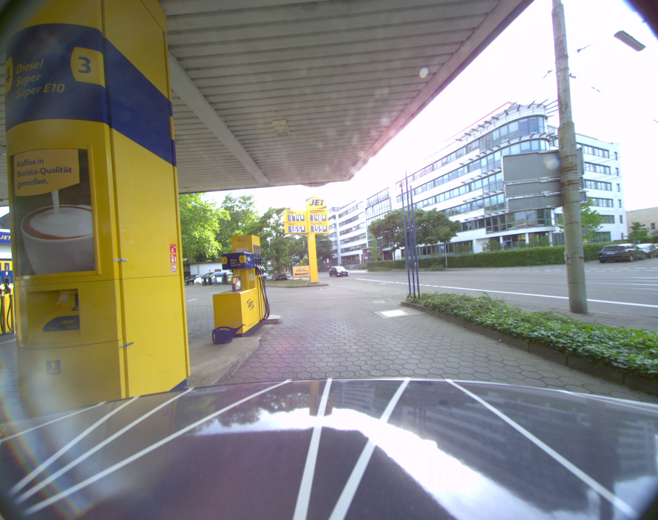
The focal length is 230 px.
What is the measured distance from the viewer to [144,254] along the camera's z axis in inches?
90.5

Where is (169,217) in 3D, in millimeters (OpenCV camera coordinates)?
(-1880, -523, 2696)

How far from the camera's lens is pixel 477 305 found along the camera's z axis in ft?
19.1

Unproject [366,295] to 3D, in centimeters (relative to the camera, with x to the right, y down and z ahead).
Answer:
(205, 184, 1301)

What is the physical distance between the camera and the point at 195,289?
23.6m

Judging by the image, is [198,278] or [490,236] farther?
[490,236]

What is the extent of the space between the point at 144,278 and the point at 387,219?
114 feet

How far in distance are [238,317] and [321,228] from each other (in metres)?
17.2

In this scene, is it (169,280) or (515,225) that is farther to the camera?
(515,225)

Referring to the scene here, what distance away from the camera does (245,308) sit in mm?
4981

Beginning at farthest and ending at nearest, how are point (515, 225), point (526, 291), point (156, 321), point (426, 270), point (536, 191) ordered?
point (515, 225) → point (426, 270) → point (526, 291) → point (536, 191) → point (156, 321)

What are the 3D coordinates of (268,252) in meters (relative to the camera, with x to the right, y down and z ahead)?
(-6.30, -1.00, 23.54)

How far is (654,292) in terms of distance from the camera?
8760mm

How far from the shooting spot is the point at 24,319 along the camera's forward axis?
1.88 metres

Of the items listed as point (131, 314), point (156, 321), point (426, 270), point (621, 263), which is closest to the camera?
point (131, 314)

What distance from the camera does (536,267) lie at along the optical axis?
2314cm

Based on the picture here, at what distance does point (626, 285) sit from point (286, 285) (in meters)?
20.1

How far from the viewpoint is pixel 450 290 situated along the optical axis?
42.2 ft

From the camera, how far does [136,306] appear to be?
2.16 m

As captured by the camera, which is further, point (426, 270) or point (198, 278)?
point (426, 270)

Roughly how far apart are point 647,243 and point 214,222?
2891 inches

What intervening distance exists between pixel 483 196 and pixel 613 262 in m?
17.2

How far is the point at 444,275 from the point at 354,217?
53323 mm
